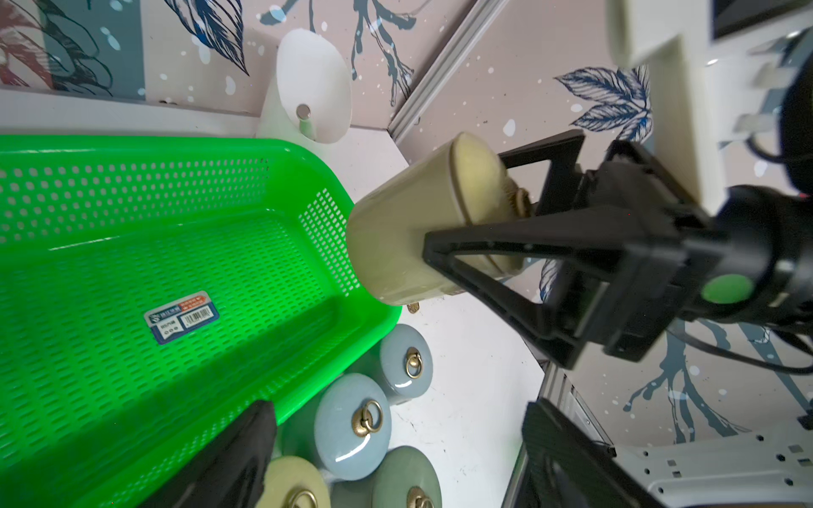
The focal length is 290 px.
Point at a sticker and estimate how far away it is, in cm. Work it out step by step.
Position in the image: (190, 313)
Endpoints: (174, 301), (189, 332)
Span in the image = √((189 - 174)² + (332 - 301)²) = 34 px
Real span ≈ 3.4 cm
Depth = focal length × real span / span in the image = 290 × 3.4 / 34 = 29.0 cm
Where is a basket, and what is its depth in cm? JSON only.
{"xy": [139, 225], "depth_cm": 29.7}
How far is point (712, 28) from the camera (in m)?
0.087
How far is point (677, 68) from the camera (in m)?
0.099
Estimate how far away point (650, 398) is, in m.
0.632
